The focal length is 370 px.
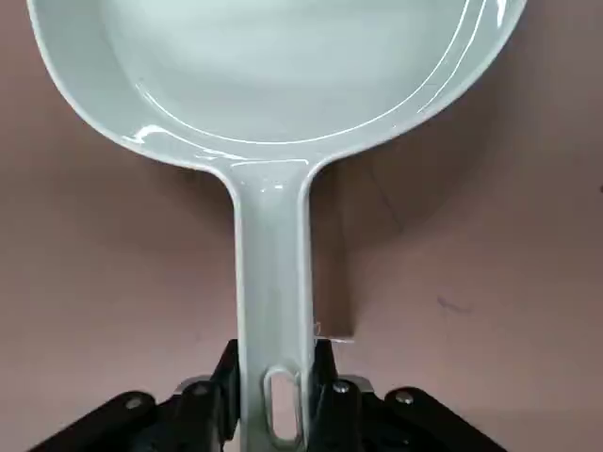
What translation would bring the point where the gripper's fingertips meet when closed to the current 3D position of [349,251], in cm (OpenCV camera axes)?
(3.5, -4.1, 5.4)

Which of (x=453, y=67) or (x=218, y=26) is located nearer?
(x=453, y=67)

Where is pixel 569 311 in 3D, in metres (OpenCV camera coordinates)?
(0.147, 0.046, 0.199)

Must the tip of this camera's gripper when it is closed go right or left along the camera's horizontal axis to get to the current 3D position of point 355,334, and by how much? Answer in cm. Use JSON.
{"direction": "right", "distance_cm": 4.0}

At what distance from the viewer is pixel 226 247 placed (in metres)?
0.219

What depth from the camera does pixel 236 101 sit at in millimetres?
199

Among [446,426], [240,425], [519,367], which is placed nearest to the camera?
[446,426]

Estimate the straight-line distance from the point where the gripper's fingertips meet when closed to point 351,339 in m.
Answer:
0.074

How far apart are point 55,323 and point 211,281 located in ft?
0.387

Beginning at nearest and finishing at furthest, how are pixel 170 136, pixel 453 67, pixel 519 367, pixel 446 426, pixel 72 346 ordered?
pixel 446 426
pixel 453 67
pixel 170 136
pixel 519 367
pixel 72 346

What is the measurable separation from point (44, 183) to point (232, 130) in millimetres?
131

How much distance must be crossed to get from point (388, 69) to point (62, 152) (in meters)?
0.200

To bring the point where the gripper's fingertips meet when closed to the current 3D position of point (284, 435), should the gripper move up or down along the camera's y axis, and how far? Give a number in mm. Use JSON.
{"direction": "down", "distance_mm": 24}

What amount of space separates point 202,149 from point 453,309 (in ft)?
0.536

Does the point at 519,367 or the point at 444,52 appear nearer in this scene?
the point at 444,52

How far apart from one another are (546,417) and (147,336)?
0.247m

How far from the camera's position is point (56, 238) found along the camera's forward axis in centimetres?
23.4

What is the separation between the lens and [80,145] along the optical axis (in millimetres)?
222

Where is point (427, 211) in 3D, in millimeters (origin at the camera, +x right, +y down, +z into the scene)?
(69, -9, 201)

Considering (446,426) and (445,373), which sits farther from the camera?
(445,373)

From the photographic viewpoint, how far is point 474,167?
0.194m

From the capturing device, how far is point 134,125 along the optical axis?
17.5 centimetres

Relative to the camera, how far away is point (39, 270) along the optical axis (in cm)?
24.0

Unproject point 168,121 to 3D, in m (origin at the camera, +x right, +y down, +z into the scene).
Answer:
(-0.073, -0.058, 0.196)

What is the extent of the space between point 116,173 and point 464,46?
202mm

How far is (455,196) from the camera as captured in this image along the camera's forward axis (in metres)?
0.198

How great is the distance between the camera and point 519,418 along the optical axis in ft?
0.694
